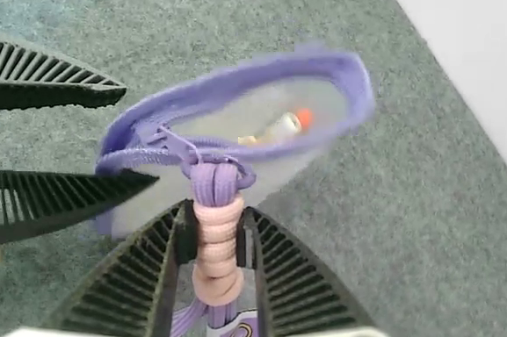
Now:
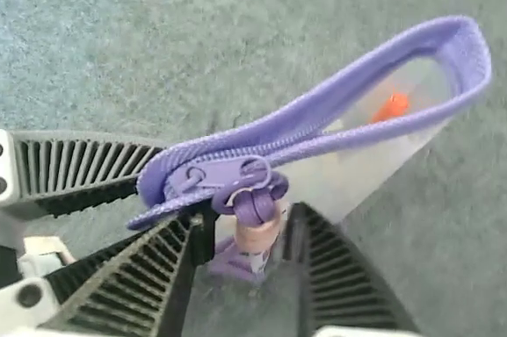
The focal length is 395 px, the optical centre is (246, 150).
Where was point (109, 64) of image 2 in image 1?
[59, 29]
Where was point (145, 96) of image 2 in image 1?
hidden
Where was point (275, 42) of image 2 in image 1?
[219, 55]
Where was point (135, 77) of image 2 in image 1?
[82, 49]
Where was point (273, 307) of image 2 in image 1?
hidden
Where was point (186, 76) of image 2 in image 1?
[132, 62]
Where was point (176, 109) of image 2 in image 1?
hidden
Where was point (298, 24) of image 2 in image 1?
[243, 44]
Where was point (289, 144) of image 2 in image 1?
moved
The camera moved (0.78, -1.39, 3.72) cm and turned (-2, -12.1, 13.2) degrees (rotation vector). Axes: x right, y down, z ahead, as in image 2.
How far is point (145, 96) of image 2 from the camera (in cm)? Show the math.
Same point in image 1: hidden, so can't triangulate
Depth ~ 34.7 cm
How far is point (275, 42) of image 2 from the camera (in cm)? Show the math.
Same point in image 1: (219, 55)
Lens distortion: small
With the camera's turn undone = (219, 55) rotated by (2, 12.1, -13.2) degrees = (279, 39)
Parallax in x = 279 - 275 = 4 px, too small to triangulate
Depth ~ 36.4 cm
